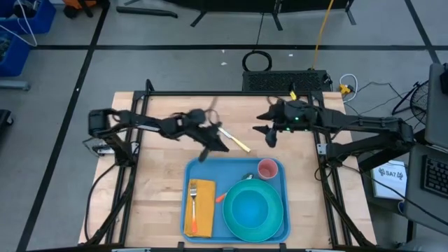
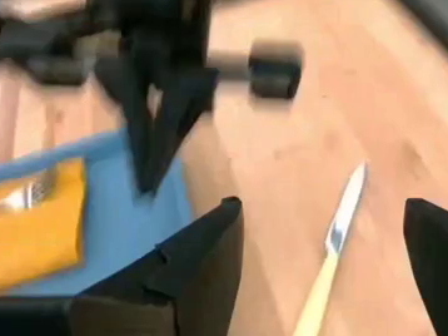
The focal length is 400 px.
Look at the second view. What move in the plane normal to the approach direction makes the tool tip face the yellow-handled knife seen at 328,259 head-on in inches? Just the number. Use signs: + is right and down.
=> (1.1, 6.3)
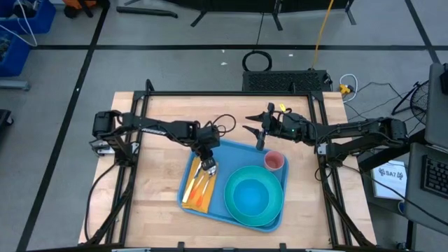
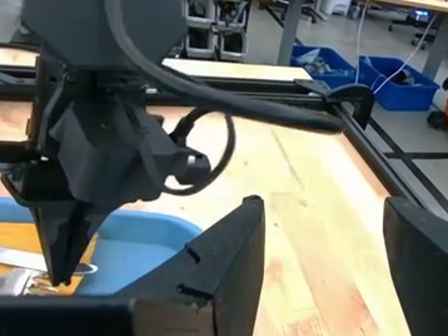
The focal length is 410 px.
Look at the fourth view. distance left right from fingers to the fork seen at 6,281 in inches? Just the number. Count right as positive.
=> -8.8
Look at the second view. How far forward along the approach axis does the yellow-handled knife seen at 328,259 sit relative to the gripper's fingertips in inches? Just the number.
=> 7.7
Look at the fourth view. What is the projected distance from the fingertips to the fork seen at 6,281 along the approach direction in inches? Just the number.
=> 6.1
